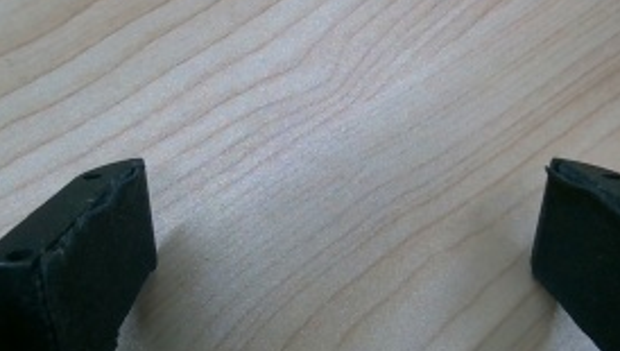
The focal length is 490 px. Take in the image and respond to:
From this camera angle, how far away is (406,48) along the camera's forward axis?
12.9cm

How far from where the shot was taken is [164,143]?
11.5 cm

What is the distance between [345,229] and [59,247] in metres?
0.058

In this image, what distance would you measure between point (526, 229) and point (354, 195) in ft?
0.127

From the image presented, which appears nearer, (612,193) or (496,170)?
(612,193)

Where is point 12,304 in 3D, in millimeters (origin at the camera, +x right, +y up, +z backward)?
(-39, -17, -63)

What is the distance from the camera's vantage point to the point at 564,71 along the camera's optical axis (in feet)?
0.416

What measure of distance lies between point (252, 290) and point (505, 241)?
56mm

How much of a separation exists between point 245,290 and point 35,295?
1.77 inches

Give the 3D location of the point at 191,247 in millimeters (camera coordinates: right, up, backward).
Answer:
(-25, -16, -105)

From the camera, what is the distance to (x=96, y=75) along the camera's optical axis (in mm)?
124

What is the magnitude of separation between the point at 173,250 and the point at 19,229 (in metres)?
0.037

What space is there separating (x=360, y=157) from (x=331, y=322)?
0.126 ft

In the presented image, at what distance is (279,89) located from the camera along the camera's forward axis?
12.3 centimetres

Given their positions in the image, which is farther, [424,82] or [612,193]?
[424,82]

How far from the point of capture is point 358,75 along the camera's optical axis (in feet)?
0.411

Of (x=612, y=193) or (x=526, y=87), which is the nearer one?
(x=612, y=193)

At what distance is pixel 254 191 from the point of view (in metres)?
0.111

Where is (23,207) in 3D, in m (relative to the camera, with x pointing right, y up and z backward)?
(-0.063, -0.007, -0.107)

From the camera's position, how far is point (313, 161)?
0.375 feet

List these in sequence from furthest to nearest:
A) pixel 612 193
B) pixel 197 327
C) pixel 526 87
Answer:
pixel 526 87 > pixel 197 327 > pixel 612 193

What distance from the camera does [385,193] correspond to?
4.37 inches

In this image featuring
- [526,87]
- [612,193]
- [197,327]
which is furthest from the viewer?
[526,87]
